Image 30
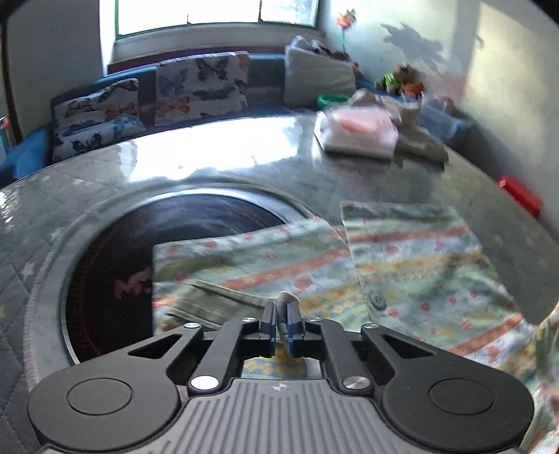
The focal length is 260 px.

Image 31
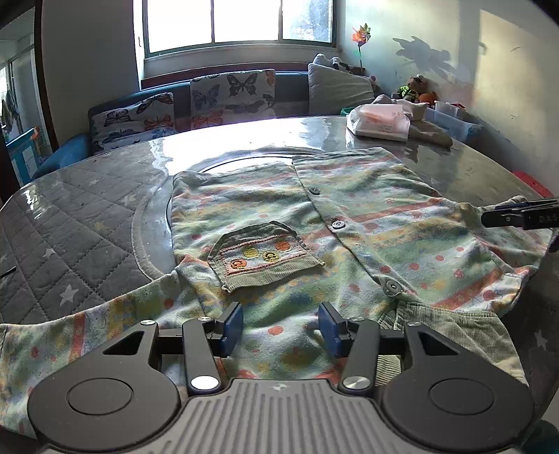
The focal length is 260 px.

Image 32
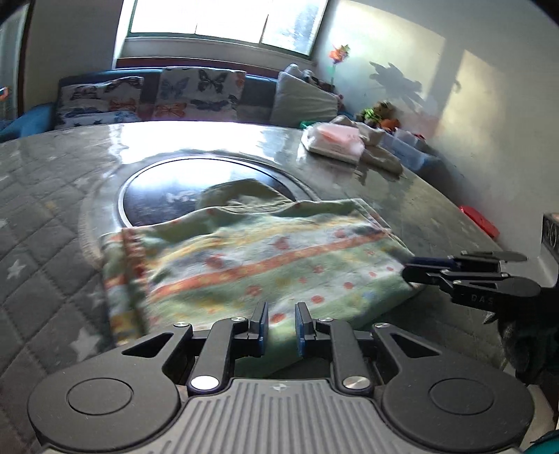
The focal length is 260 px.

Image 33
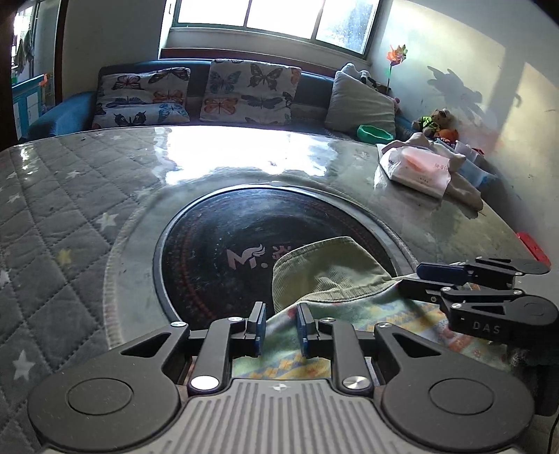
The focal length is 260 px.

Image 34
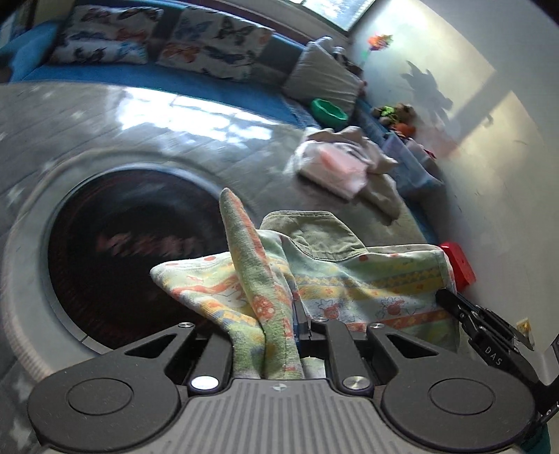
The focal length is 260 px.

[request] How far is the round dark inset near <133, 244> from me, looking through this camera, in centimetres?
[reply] Roughly 23.5 centimetres.
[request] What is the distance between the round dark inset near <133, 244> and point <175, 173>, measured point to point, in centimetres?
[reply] Roughly 12.2 centimetres.
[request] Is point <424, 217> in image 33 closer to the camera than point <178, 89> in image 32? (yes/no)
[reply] Yes.
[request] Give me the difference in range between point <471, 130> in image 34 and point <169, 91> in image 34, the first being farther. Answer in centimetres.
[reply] Roughly 26.5 centimetres.
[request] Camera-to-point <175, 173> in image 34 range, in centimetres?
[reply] Roughly 31.2 centimetres.
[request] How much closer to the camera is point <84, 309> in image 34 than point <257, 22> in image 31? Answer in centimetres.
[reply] 177.9 centimetres.
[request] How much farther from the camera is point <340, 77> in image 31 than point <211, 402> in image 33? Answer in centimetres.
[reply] 168.3 centimetres.
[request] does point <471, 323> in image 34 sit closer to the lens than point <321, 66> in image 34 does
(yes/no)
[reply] Yes.
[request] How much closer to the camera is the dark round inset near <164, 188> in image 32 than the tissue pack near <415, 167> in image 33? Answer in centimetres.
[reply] 10.9 centimetres.
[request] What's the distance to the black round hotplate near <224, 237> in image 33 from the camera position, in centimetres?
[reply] Roughly 24.2 centimetres.
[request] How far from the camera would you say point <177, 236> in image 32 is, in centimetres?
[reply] Roughly 21.9 centimetres.
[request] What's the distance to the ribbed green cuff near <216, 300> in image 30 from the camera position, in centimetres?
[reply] Roughly 18.2 centimetres.
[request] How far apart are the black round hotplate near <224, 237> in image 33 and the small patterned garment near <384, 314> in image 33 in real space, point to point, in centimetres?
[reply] Roughly 15.8 centimetres.
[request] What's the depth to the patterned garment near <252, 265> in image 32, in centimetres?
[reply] Roughly 20.9 centimetres.
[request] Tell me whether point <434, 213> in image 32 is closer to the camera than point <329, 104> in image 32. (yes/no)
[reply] Yes.
